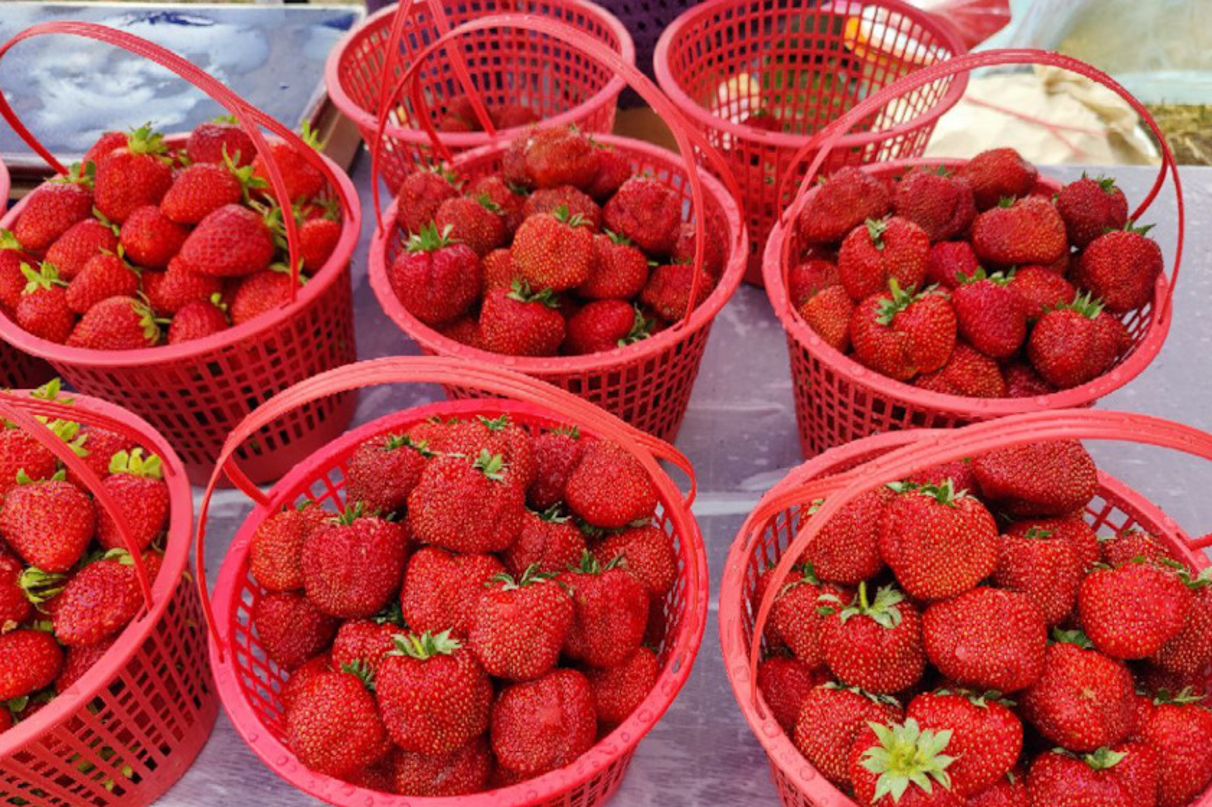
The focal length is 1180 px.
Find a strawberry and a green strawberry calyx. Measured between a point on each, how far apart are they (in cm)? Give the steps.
Strawberry: at (1038, 477), depth ≈ 43.7 cm
Green strawberry calyx: at (908, 758), depth ≈ 37.3 cm
Difference across the image ≈ 11.1 cm
Depth difference = 43.7 − 37.3 = 6.4 cm
Distance = √(difference across the image² + depth difference²) = √(11.1² + 6.4²) = 12.8 cm
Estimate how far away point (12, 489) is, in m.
0.453
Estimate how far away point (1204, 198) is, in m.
0.750
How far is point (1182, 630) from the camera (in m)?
0.409
